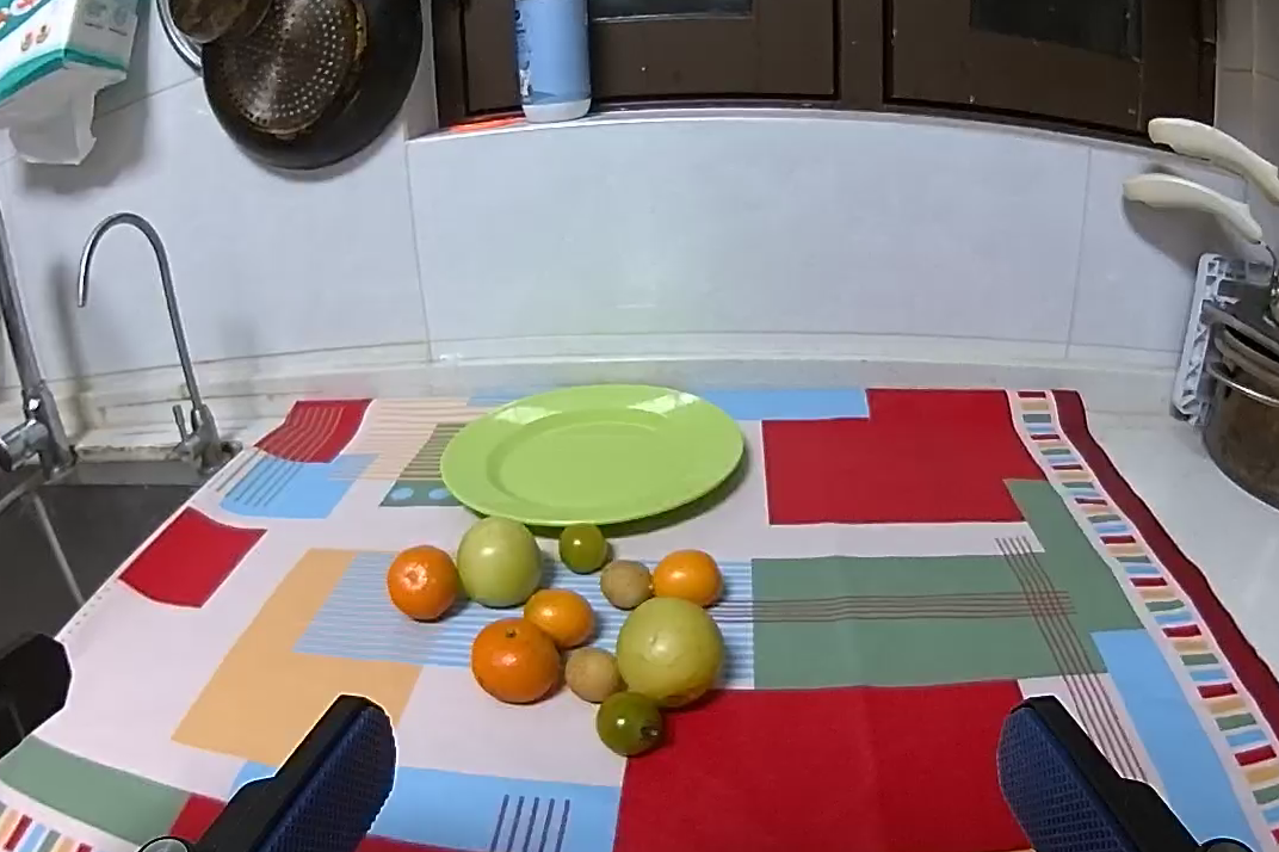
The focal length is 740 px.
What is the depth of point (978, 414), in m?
0.584
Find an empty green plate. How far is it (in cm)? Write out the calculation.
Location: (592, 455)
Edges: (440, 464), (746, 449)
Apparent span = sqrt((746 - 440)^2 + (464 - 449)^2) = 306 px
True span: about 22.1 cm
Depth = focal length * true span / apparent span = 740 * 22.1 / 306 = 53.4 cm
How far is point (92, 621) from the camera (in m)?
0.352
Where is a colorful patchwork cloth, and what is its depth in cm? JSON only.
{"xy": [926, 735], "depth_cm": 30.8}
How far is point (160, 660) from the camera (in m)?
0.340
